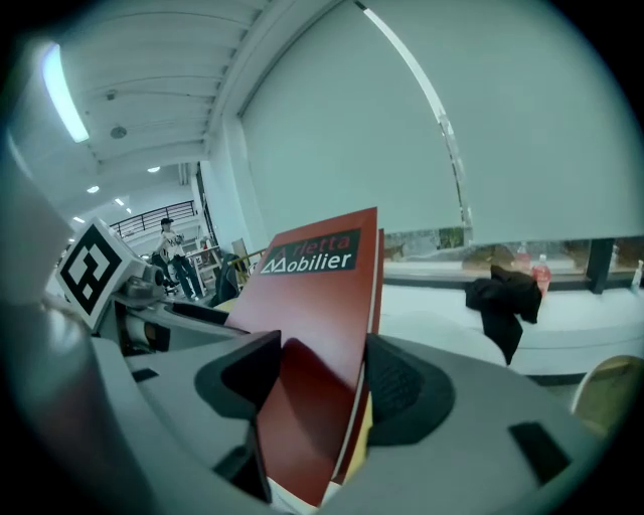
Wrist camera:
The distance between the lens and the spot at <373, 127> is 599 millimeters.
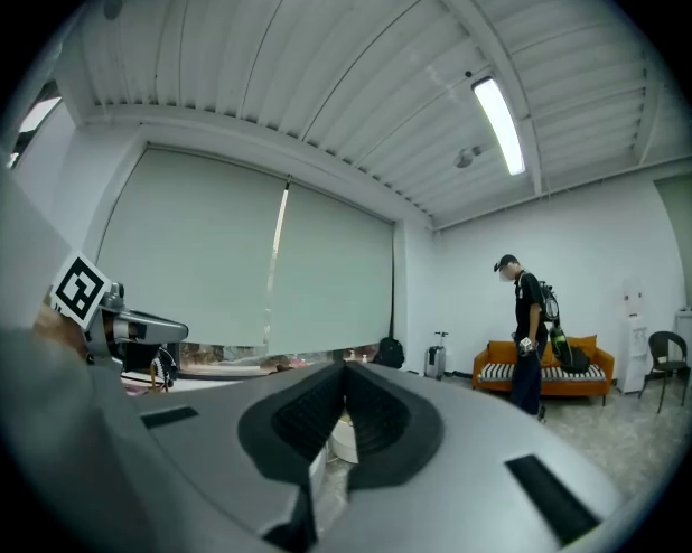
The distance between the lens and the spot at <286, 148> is 1458 millimeters.
